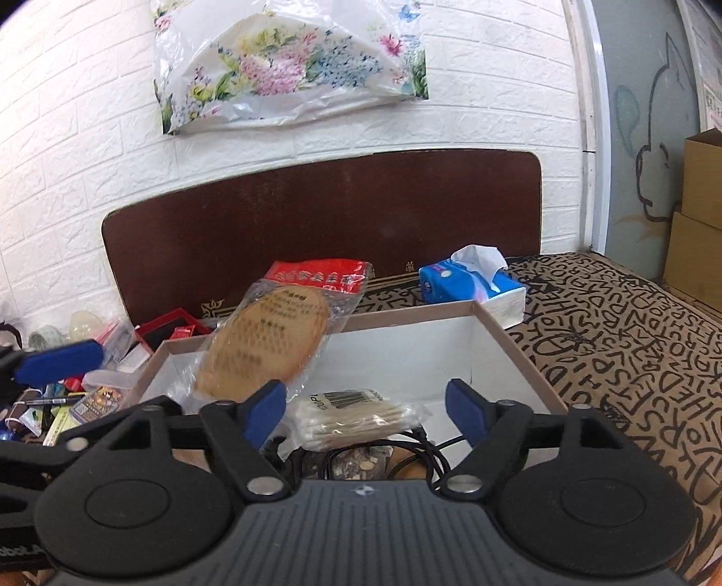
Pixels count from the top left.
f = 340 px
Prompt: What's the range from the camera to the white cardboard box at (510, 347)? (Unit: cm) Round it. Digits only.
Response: 23

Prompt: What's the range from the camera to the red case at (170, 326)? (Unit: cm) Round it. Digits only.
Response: 50

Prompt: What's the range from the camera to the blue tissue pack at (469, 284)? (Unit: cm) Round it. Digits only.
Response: 41

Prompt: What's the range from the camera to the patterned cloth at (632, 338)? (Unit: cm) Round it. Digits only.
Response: 36

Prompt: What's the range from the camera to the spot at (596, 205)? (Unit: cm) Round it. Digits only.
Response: 66

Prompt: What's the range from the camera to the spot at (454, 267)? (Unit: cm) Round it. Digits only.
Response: 45

